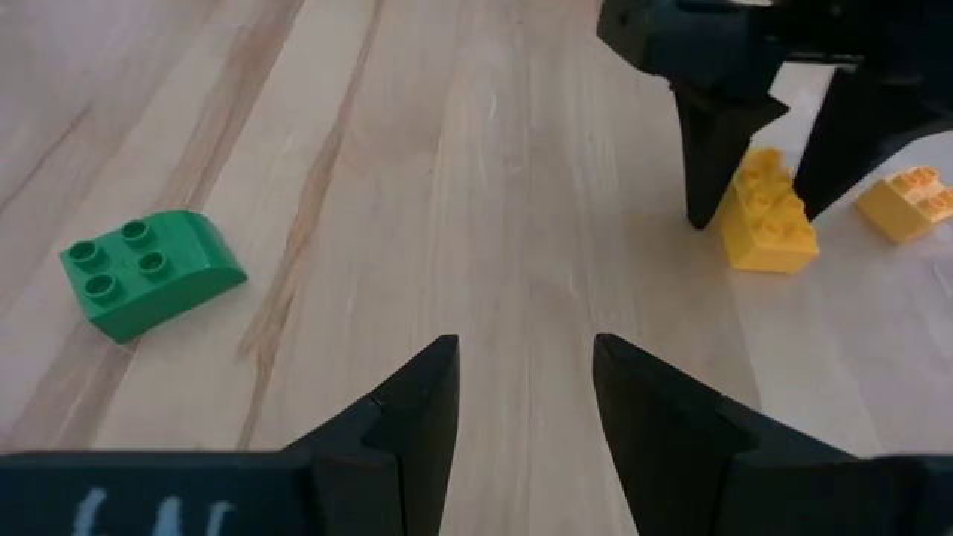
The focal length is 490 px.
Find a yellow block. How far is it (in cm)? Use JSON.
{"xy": [904, 203], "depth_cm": 22.4}
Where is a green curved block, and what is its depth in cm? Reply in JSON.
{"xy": [157, 267], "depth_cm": 15.6}
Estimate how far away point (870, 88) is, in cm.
19.3
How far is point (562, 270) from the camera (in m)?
0.198
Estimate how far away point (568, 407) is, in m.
0.167
